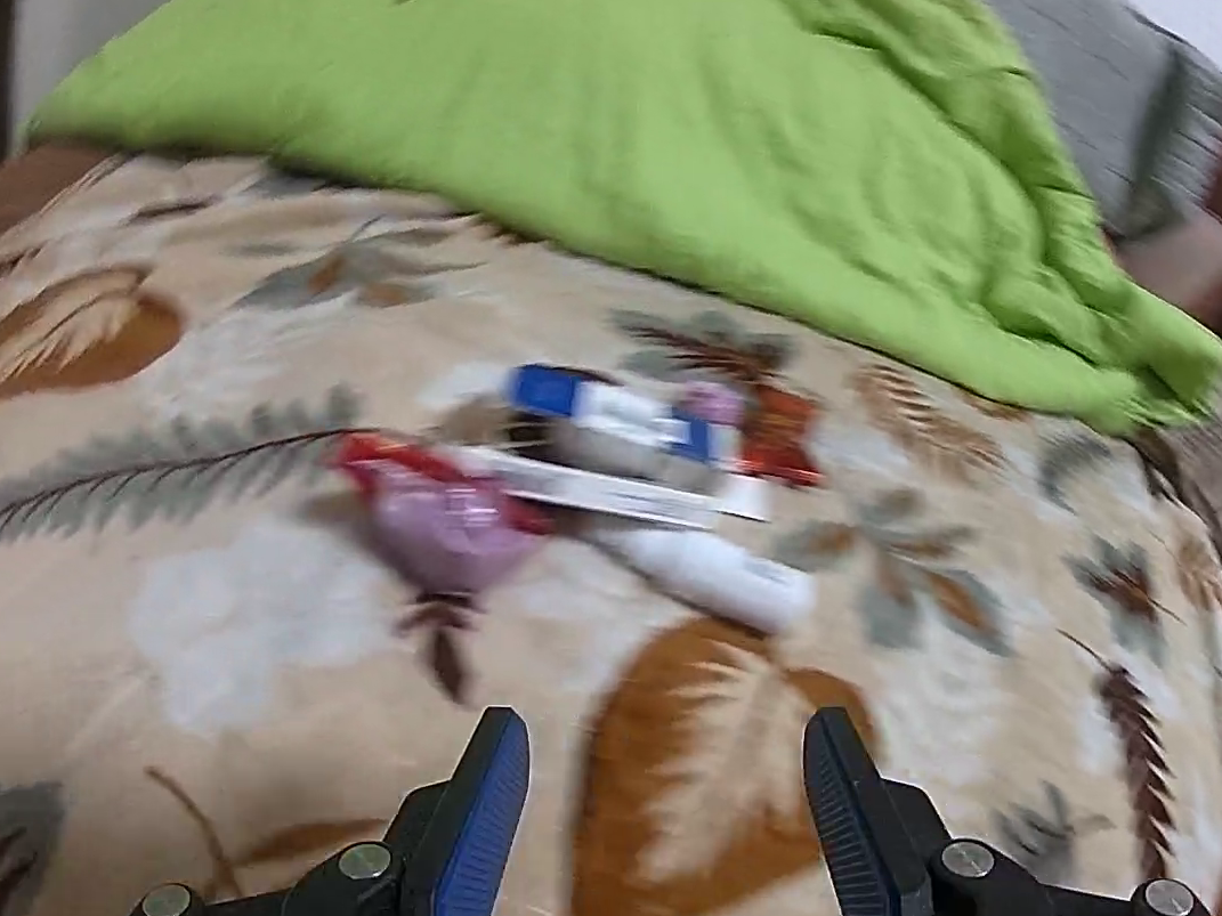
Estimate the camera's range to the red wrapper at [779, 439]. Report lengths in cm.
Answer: 38
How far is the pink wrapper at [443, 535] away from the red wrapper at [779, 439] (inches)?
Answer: 8
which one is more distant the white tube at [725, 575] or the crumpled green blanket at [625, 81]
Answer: crumpled green blanket
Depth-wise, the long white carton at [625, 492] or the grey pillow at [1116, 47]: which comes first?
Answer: long white carton
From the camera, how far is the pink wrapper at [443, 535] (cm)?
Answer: 23
